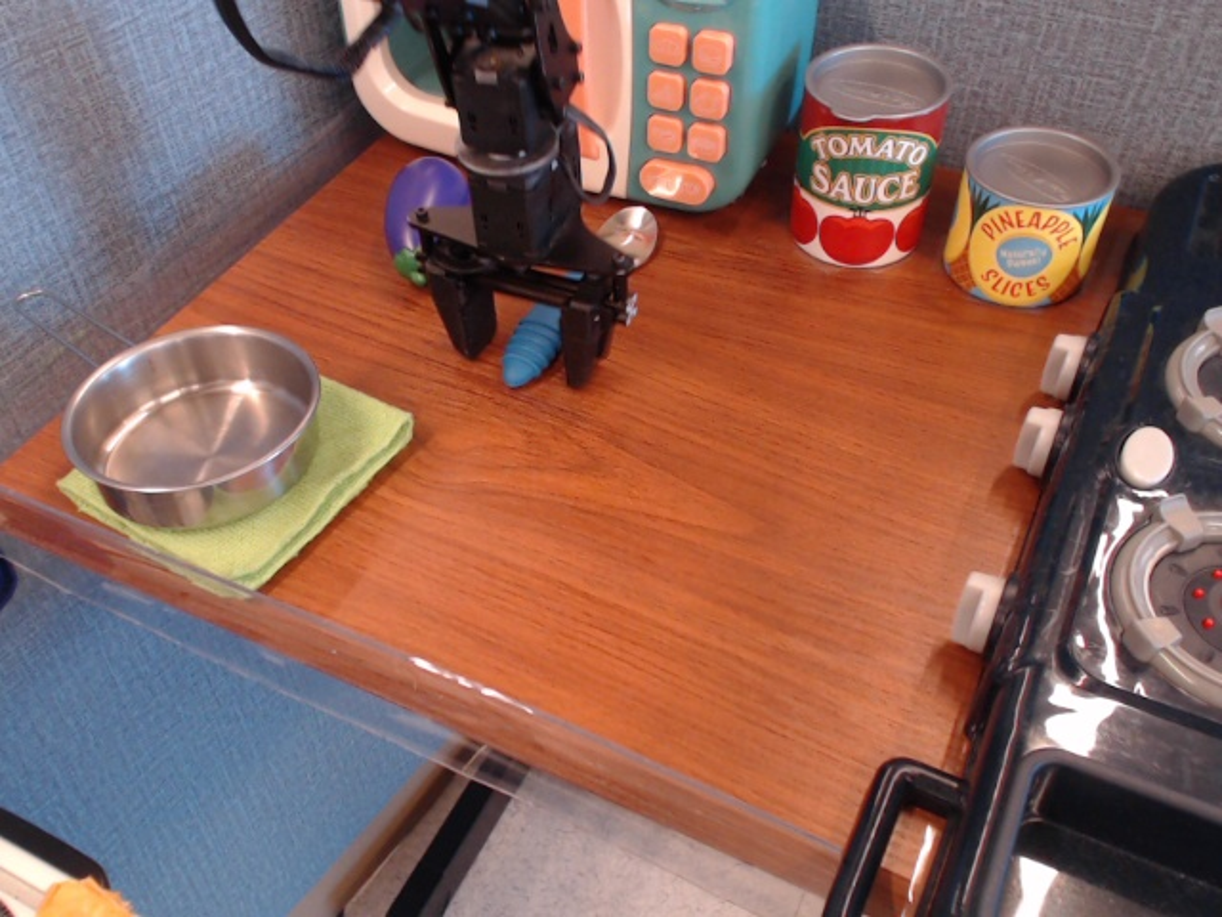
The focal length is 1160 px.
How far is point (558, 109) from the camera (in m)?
0.428
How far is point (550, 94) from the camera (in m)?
0.419
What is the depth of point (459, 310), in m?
0.507
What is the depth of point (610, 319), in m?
0.485
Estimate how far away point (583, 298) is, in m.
0.476
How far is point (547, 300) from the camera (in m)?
0.493
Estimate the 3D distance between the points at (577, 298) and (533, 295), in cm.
2.7
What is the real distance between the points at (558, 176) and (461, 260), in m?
0.063
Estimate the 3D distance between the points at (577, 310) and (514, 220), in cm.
4.4
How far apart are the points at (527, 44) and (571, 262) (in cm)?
8.5
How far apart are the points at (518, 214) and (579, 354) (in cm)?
6.8
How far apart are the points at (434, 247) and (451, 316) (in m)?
0.031
